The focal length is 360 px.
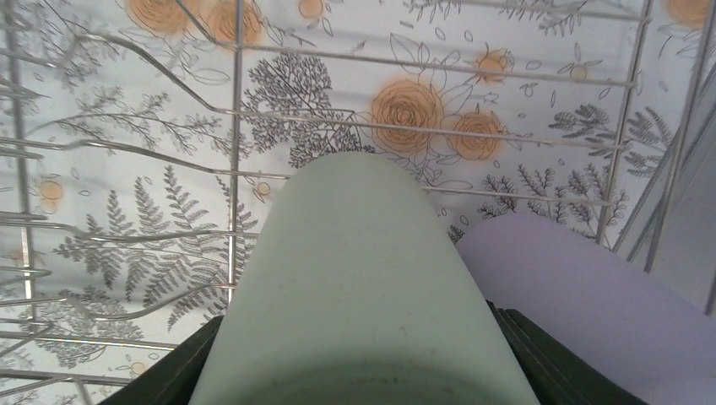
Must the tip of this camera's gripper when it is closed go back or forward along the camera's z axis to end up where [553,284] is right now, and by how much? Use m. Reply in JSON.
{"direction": "forward", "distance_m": 0.025}

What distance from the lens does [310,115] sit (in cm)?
20.3

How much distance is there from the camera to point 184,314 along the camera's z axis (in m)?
0.22

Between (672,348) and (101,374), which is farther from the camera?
(101,374)

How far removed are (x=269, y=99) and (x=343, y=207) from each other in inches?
4.54

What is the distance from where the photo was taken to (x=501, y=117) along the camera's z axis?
0.20m

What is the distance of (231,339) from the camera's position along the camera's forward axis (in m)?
0.07

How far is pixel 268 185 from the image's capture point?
0.21 meters

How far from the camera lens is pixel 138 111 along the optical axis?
0.664 feet

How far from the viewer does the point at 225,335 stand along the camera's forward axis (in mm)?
72

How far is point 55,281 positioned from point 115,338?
0.05m

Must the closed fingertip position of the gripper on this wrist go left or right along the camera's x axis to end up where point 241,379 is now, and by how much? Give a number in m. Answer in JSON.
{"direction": "left", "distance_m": 0.021}

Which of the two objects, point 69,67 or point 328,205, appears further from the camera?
point 69,67

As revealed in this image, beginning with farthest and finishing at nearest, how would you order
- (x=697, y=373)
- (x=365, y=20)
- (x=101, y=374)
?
(x=101, y=374)
(x=365, y=20)
(x=697, y=373)

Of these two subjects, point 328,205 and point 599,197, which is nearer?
point 328,205

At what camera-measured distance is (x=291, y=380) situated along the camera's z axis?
58 millimetres

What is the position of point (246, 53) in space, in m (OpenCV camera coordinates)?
(-0.062, -0.083, 0.197)

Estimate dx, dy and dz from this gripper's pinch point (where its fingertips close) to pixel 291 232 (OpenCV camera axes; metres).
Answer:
(-0.021, -0.026, 0.009)

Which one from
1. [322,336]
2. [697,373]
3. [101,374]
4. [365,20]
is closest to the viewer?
[322,336]

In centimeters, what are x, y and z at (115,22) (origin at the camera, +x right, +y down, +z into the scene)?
(-13.2, -9.9, 19.4)

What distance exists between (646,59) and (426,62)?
0.397 feet

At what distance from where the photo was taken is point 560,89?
0.658ft

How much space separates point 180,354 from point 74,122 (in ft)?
0.65

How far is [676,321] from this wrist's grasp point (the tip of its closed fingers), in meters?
0.08

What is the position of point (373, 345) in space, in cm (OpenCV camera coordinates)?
(0.2, 2.4, 6.1)

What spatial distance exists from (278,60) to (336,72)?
0.03 m

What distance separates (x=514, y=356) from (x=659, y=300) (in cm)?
6.1
